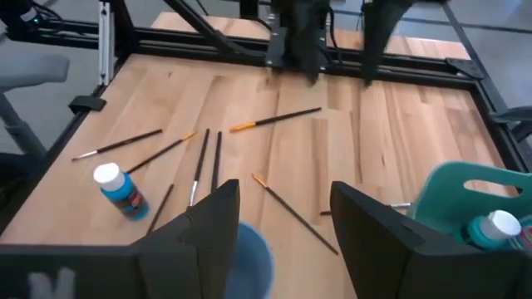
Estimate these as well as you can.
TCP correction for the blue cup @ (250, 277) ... Left: 2.7 cm, down: 19.8 cm
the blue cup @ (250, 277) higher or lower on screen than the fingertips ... Lower
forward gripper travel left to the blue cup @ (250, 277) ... 15.1 cm
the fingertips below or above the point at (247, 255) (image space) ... Above
